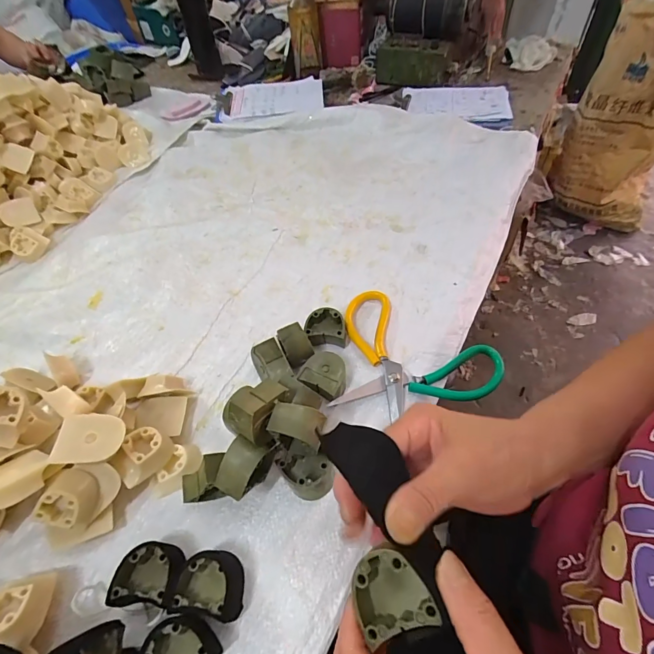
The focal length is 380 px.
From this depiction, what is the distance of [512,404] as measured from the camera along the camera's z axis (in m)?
1.08

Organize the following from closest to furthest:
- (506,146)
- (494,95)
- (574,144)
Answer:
(506,146)
(494,95)
(574,144)

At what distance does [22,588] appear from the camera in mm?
273

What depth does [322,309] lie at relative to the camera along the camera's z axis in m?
0.42

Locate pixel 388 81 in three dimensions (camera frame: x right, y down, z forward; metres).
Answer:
(0.134, -0.532, 0.815)

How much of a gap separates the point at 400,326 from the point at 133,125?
658mm

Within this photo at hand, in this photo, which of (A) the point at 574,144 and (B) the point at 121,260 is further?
(A) the point at 574,144

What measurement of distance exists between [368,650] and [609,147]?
1.72 meters

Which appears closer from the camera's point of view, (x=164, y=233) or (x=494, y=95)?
(x=164, y=233)

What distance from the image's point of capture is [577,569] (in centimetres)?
24.8

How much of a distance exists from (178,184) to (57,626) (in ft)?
1.90

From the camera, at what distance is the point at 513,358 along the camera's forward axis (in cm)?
117.5

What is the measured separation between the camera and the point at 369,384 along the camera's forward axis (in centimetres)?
38.8

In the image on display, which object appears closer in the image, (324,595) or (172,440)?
(324,595)

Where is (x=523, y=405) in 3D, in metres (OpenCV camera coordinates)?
(0.567, 0.227, 1.083)

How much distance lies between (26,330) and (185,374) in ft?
0.70

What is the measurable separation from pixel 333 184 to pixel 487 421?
1.546ft

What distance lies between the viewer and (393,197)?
57.6cm

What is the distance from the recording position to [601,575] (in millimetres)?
213

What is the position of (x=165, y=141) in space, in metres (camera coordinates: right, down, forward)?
(-0.311, -0.359, 0.726)

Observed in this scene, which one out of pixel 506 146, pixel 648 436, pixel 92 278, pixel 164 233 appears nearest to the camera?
pixel 648 436

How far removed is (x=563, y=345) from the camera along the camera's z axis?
3.885 feet

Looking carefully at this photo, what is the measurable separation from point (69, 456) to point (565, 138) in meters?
1.68
